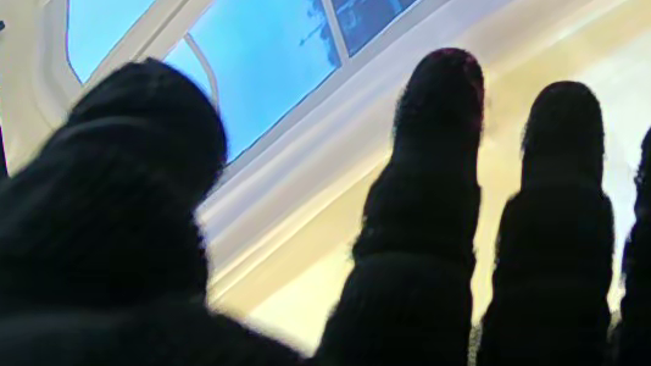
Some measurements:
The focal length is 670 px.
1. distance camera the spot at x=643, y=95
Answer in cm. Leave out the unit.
58
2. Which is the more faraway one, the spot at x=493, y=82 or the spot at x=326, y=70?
spot at x=326, y=70
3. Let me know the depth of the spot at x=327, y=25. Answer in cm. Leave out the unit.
78
